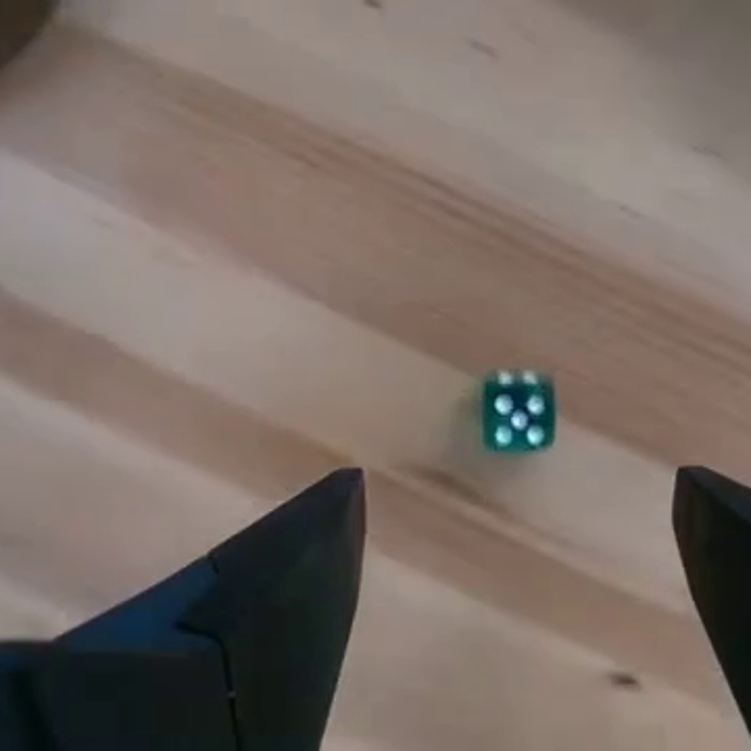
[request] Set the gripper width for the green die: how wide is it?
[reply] 1.6cm
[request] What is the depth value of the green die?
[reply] 14.4cm
